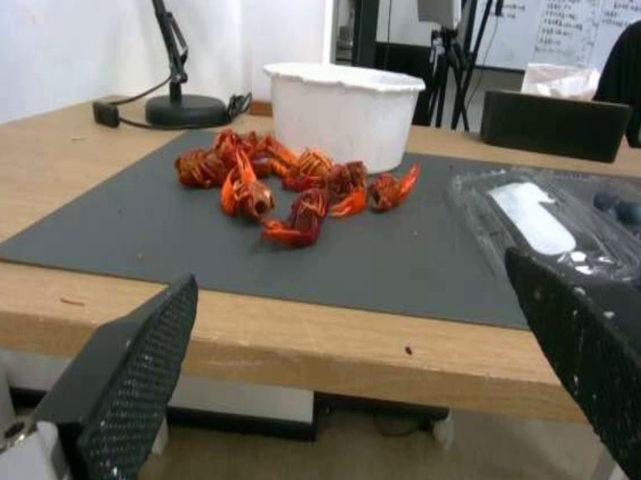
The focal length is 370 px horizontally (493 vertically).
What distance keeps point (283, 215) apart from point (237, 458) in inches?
35.61

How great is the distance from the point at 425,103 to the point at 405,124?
1.979 meters

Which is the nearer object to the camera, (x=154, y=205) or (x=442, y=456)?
(x=154, y=205)

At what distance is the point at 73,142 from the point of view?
0.518 m

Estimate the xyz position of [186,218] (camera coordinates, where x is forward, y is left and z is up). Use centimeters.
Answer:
(34.4, 12.4, 1.5)

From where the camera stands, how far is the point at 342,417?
1246 mm

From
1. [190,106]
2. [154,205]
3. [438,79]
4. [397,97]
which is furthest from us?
[438,79]

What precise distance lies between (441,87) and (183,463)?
197.7 cm

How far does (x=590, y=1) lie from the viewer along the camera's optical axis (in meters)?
2.276

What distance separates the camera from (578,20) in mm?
2314

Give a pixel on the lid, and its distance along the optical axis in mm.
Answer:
(532,214), 342 mm

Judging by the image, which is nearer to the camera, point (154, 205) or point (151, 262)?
point (151, 262)

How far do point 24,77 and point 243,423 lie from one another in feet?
2.894

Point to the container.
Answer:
(630, 223)

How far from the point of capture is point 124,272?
0.879 ft

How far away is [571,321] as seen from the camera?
3.54 inches

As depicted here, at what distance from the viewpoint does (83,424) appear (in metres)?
0.066

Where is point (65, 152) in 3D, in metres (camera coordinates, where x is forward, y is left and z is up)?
(0.478, 0.332, 0.085)

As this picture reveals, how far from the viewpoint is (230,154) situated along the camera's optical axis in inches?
17.04
